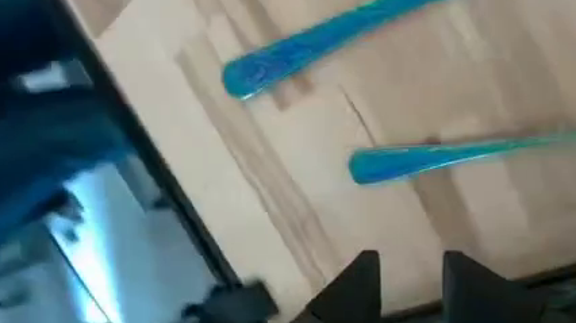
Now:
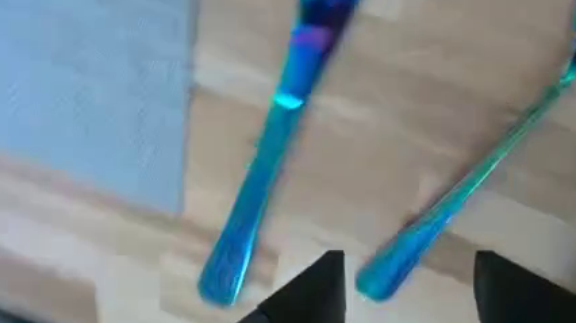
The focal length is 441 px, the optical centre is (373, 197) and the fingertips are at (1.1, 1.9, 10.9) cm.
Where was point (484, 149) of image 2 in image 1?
[527, 131]
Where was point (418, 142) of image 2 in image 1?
[492, 90]
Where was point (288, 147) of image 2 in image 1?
[395, 18]
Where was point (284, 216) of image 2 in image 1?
[343, 65]
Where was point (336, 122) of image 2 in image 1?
[447, 29]
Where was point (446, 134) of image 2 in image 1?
[514, 101]
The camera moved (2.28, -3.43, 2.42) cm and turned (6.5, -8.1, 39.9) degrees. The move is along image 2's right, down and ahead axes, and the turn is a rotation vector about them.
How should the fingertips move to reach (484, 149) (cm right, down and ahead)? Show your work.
Match in image 1: (527, 131)
Lens distortion: small
With the camera's turn undone = (527, 131) rotated by (-6.5, 8.1, -39.9) degrees = (526, 69)
Shift in y = 69 − 149 = -80 px
Pixels from centre = 69 − 197 = -128 px
Depth = (focal length × move down − pixels from centre × move ahead) / shift = (441 × (-3.43) − (-128) × 2.42) / (-80) = (-1512.63 − (-309.76)) / (-80) = -1202.87 / (-80) = 15.0 cm
Right of the camera = (x − centre x) × depth / focal length = (484 − 373) × 15.0 / 441 = 3.8 cm
Down from the camera = (y − centre y) × depth / focal length = (149 − 197) × 15.0 / 441 = -1.6 cm
Offset = (right, down, depth) − fingertips = (3.8, -1.6, 15.0) − (1.1, 1.9, 10.9) = (2.7, -3.5, 4.1) cm
Is that point where the fingertips would close? no
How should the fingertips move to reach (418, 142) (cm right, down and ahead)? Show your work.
Match in image 1: (492, 90)
Lens distortion: small
With the camera's turn undone = (492, 90) rotated by (-6.5, 8.1, -39.9) degrees = (470, 63)
Shift in y = 63 − 142 = -79 px
Pixels from centre = 63 − 197 = -134 px
Depth = (focal length × move down − pixels from centre × move ahead) / shift = (441 × (-3.43) − (-134) × 2.42) / (-79) = (-1512.63 − (-324.28)) / (-79) = -1188.35 / (-79) = 15.0 cm
Right of the camera = (x − centre x) × depth / focal length = (418 − 373) × 15.0 / 441 = 1.5 cm
Down from the camera = (y − centre y) × depth / focal length = (142 − 197) × 15.0 / 441 = -1.9 cm
Offset = (right, down, depth) − fingertips = (1.5, -1.9, 15.0) − (1.1, 1.9, 10.9) = (0.4, -3.8, 4.1) cm
Is that point where the fingertips would close? no
